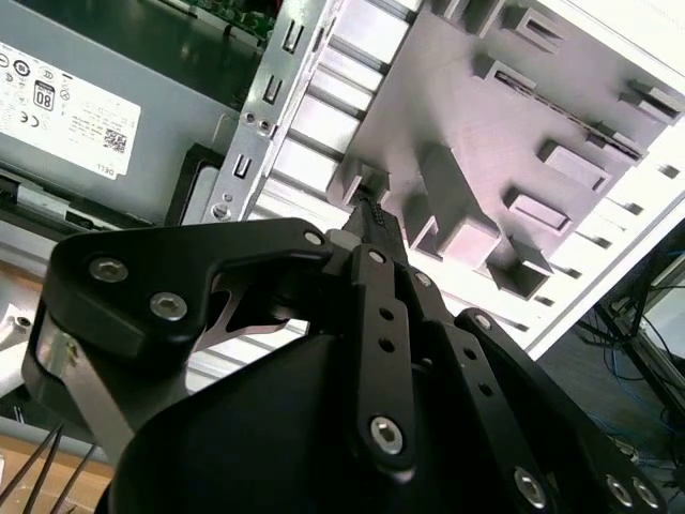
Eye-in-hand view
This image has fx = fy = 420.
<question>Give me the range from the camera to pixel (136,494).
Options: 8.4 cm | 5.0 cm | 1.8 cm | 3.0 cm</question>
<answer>5.0 cm</answer>
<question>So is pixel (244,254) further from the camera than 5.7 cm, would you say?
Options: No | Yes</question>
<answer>Yes</answer>
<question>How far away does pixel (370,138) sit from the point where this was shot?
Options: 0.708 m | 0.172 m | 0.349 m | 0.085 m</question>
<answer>0.349 m</answer>
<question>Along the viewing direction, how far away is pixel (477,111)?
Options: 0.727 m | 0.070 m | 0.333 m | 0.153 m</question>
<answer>0.333 m</answer>
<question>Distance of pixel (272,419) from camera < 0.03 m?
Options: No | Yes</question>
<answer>No</answer>
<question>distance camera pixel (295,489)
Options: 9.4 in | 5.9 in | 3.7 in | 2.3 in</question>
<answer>2.3 in</answer>
